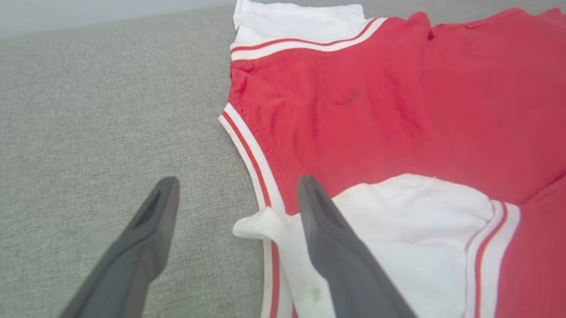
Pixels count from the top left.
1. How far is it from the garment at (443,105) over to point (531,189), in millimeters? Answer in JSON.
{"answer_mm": 82}
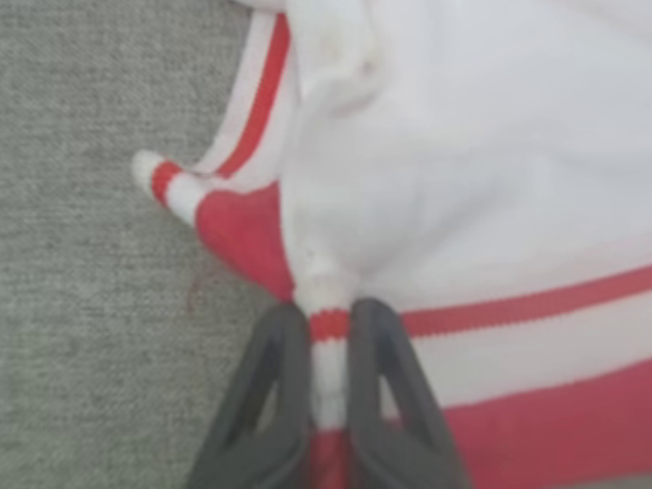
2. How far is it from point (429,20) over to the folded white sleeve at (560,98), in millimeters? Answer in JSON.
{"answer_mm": 26}
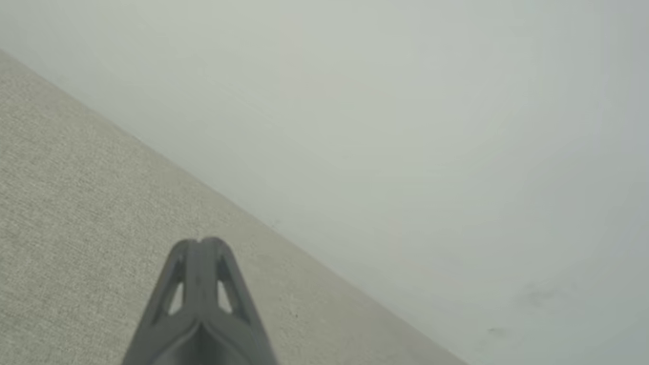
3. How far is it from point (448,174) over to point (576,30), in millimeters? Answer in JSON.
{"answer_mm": 226}
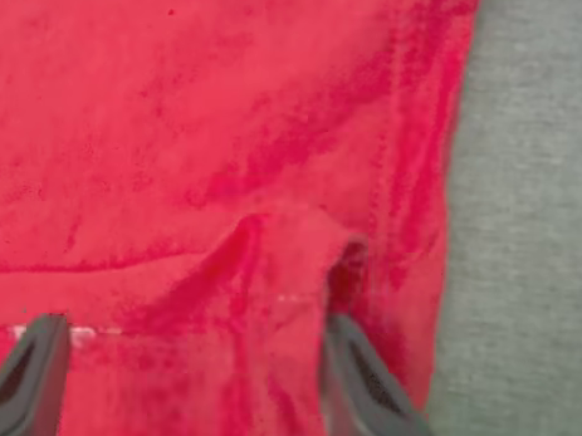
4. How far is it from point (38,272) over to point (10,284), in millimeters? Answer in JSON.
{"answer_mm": 7}
